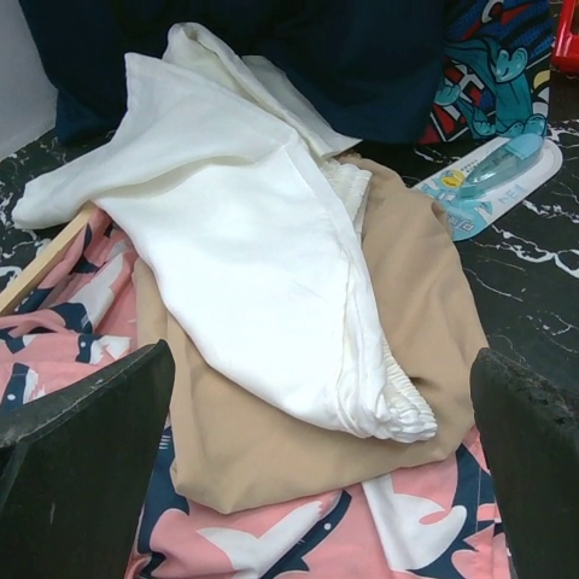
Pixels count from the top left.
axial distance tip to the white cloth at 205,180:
26.9 cm
